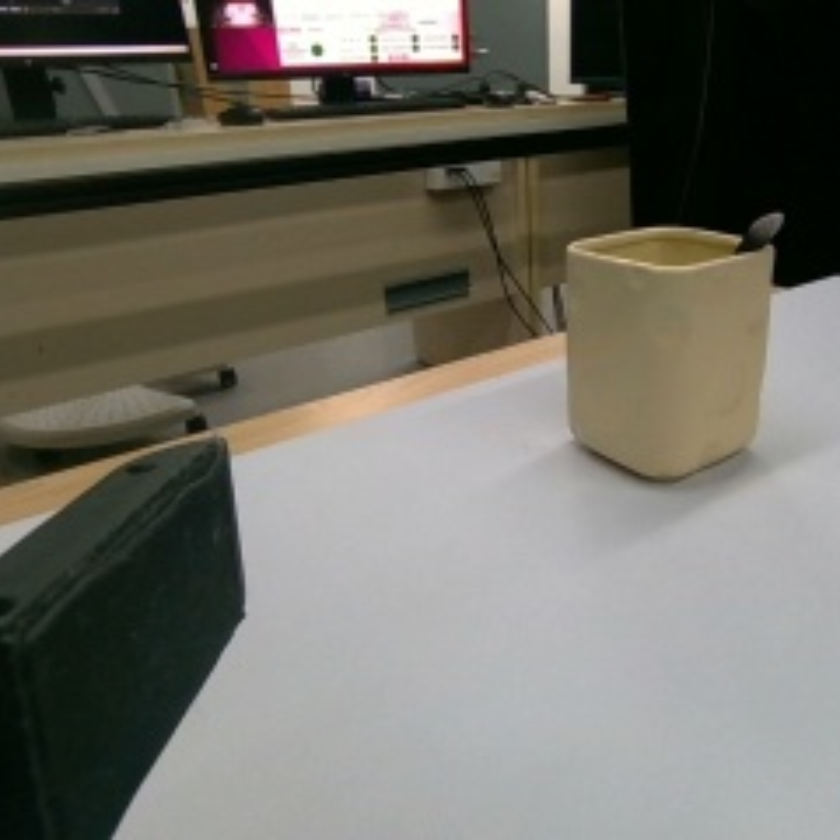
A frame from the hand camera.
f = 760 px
the cup seen at (666,344), width
Answer in cm.
9.6

I'd like the distance from the camera to the cup seen at (666,344). Answer in cm.
34.3

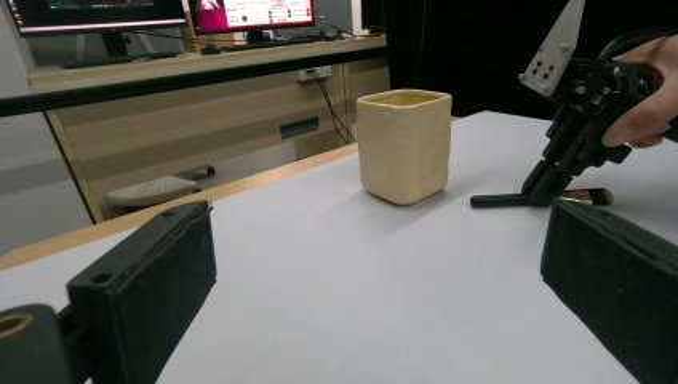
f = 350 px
I'd like the distance from the camera to the cup seen at (403,144). Answer in cm.
34.1

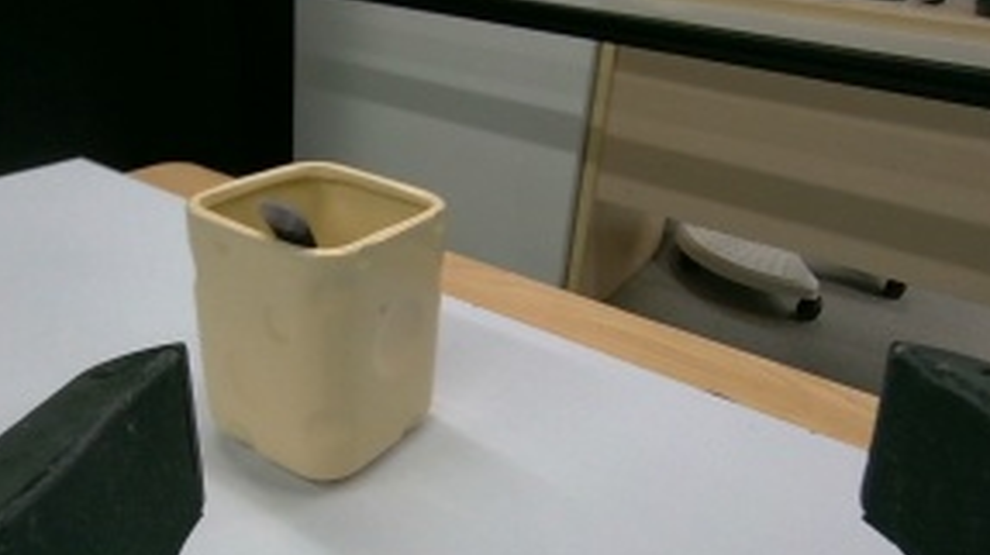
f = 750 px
I'd like the distance from the camera to the cup seen at (319,315). Answer in cm.
26.4

